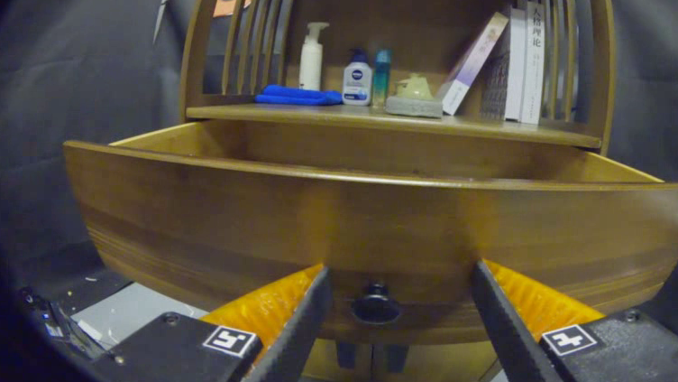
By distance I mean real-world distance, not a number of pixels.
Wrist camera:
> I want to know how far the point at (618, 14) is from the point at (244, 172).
113.2 cm
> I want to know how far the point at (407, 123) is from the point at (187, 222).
23.2 cm
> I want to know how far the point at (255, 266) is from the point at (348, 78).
52.4 cm
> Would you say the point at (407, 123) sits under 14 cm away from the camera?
no
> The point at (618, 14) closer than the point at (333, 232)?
no
